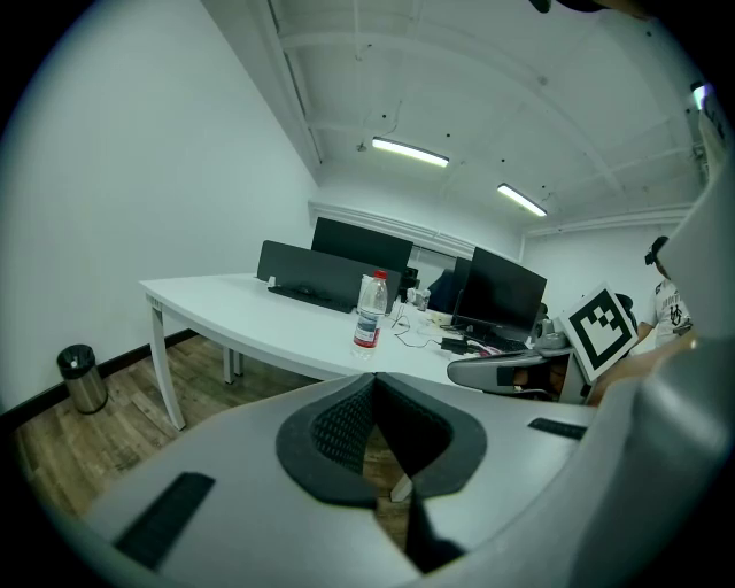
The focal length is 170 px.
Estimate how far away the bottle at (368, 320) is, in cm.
42.8
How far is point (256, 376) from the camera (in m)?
1.127
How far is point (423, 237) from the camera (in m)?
3.457
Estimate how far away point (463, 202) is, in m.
3.312
